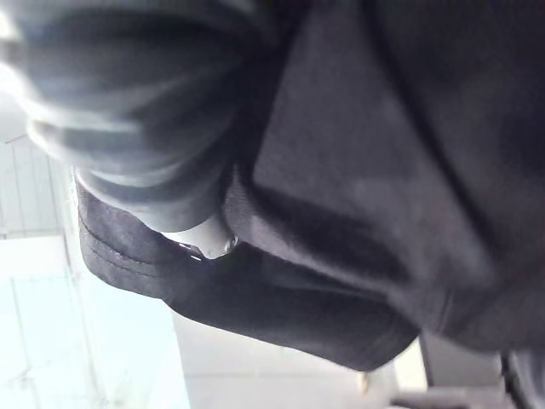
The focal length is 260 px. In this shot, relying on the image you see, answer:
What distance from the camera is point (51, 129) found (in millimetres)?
88

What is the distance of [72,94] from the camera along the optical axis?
0.078 meters

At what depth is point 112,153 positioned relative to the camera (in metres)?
0.089

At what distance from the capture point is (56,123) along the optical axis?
0.085 meters

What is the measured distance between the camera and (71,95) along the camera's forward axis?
0.249 ft

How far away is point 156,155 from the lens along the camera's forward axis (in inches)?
3.60

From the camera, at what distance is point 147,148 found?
89 mm
